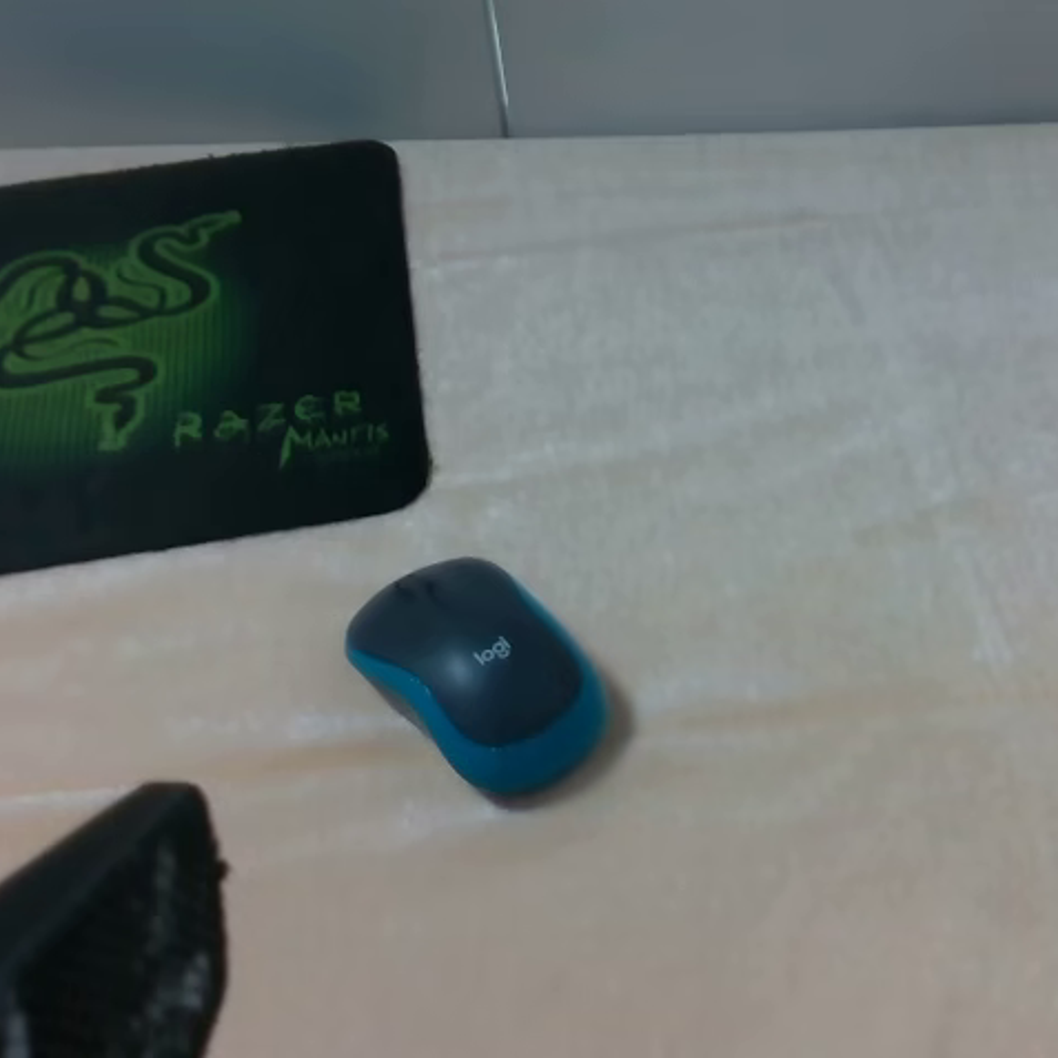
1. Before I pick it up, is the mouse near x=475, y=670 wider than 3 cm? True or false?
True
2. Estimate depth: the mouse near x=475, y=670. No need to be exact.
40 cm
